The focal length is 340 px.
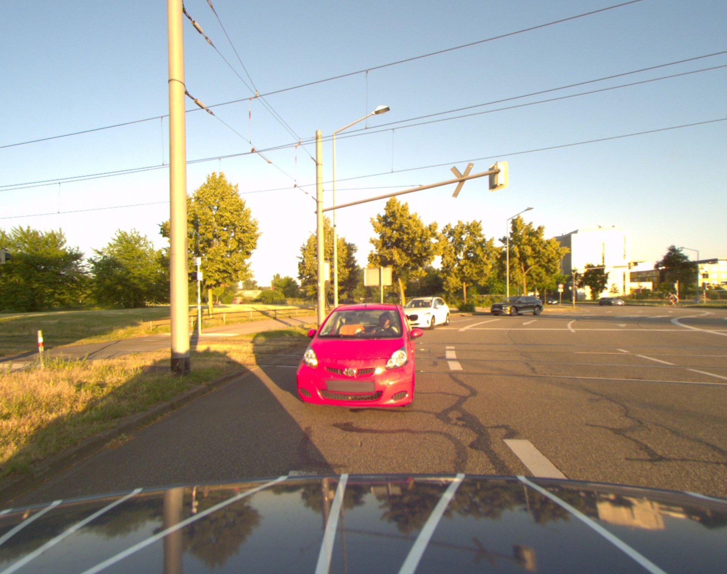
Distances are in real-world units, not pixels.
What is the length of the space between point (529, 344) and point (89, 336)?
778 inches

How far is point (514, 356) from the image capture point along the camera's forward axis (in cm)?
961

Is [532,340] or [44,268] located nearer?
[532,340]

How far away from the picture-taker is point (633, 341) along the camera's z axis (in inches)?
462

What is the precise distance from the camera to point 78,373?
285 inches

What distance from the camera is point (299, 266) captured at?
33928 mm

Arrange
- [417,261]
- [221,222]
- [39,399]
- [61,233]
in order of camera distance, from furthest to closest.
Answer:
[61,233]
[417,261]
[221,222]
[39,399]

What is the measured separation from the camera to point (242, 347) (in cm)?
1234

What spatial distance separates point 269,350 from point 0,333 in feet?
60.9

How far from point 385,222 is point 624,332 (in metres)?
17.2

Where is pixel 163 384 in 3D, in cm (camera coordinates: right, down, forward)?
(-369, 178, 603)

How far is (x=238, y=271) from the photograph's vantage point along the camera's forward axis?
2299 cm

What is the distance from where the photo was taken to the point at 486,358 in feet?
30.0

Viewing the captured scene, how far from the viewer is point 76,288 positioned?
38946mm

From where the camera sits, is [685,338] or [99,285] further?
[99,285]

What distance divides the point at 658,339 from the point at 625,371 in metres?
6.32

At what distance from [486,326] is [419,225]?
32.3 ft

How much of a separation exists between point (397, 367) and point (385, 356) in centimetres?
22

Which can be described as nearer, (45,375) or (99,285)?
(45,375)

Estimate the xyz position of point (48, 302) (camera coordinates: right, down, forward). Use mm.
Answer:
(-35173, 1682, 36340)

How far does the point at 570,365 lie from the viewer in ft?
26.6

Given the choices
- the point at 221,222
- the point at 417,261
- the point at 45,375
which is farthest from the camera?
the point at 417,261

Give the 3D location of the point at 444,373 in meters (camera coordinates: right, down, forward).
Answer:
(1.71, 1.86, 7.39)
